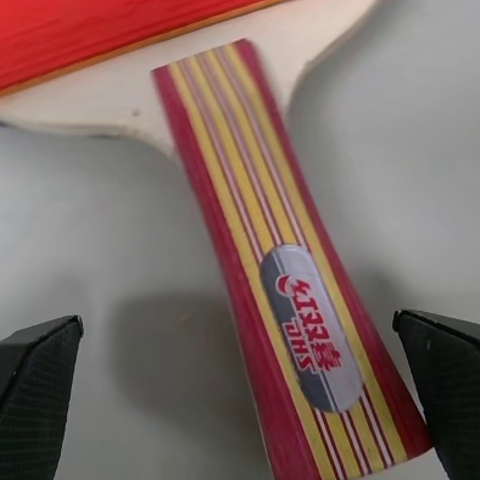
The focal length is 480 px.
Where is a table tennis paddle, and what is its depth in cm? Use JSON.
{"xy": [165, 72], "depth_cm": 11.8}
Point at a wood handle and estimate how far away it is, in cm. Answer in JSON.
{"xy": [338, 413], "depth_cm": 9.1}
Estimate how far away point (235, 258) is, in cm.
10.2
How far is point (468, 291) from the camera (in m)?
0.120
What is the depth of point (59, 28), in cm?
12.3
